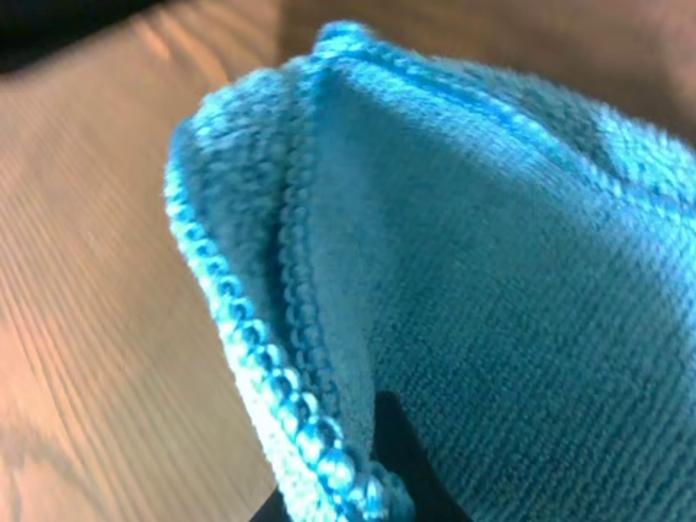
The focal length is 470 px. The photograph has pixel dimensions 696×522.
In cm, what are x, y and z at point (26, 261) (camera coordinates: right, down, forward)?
(-18.9, 0.0, 27.6)

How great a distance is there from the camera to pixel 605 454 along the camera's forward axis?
4.41 inches

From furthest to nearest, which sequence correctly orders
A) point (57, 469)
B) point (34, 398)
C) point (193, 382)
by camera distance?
point (34, 398), point (57, 469), point (193, 382)

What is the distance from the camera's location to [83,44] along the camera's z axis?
0.12m

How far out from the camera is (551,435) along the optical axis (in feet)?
0.39

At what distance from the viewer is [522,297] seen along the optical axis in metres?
0.13

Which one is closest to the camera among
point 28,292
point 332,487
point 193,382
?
point 332,487

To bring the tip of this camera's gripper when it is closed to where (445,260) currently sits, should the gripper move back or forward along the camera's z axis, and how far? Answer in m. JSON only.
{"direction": "forward", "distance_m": 0.040}

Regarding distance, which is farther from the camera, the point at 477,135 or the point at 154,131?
the point at 154,131

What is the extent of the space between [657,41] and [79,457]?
0.28 m

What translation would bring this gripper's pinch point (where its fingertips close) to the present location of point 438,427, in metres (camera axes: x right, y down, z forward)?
(0.024, 0.009, 0.028)

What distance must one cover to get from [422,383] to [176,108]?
0.18 meters

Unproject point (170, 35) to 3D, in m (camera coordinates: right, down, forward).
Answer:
(-0.094, -0.119, 0.247)

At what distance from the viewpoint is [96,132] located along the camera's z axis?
0.26 meters

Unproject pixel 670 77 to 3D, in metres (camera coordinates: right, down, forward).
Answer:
(0.088, -0.050, 0.127)

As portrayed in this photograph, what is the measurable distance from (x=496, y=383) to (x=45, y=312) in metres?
0.24

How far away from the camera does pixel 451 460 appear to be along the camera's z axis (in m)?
0.12

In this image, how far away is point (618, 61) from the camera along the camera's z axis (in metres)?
0.13

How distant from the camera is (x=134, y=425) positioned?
0.20 meters

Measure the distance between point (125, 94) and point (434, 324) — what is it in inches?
8.71

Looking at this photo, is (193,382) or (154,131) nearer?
(193,382)

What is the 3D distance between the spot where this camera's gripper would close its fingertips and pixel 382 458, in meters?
0.03

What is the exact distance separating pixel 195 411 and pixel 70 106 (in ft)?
0.69

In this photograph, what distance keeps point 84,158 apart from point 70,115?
1.57 inches

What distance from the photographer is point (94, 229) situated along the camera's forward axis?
0.25 metres

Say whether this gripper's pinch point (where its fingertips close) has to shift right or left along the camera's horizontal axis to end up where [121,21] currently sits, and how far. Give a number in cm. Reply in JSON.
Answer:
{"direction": "left", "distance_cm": 5.8}

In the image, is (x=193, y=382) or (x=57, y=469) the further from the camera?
(x=57, y=469)
